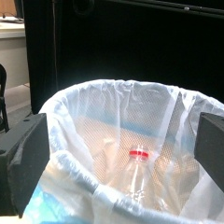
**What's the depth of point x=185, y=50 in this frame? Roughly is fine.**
About 1.2 m from the camera.

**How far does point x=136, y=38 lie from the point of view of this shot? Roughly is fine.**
About 1.4 m from the camera.

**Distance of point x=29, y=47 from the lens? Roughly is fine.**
Depth: 1.4 m.

